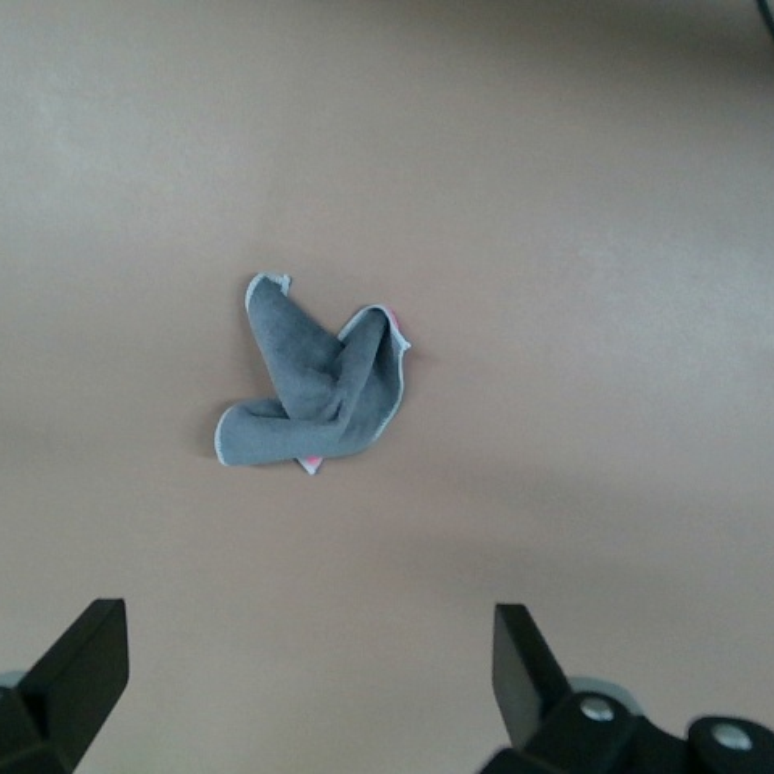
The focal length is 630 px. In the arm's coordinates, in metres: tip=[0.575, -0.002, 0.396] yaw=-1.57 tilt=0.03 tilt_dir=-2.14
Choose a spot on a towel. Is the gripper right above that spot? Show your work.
Towel: at (337, 382)
Going straight down, the gripper lands at: (327, 407)
Gap right in the image ~ 0.009 m
Gap up in the image ~ 0.019 m
Image right, in the arm's axes = (cos(yaw), sin(yaw)) = (cos(-1.57), sin(-1.57)) = (0.001, -1.000)
Image up, in the arm's axes = (-sin(yaw), cos(yaw)) = (1.000, 0.001)
Move = gap right * image right + gap up * image up = 0.009 * (0.001, -1.000) + 0.019 * (1.000, 0.001) = (0.019, -0.009) m
New position = tip + move = (0.575, -0.002) + (0.019, -0.009) = (0.594, -0.011) m
Distance to move = sqrt(0.019**2 + (-0.009)**2) = 0.021 m
Lined up (within 0.02 m)? 0.021 >= 0.02, so no
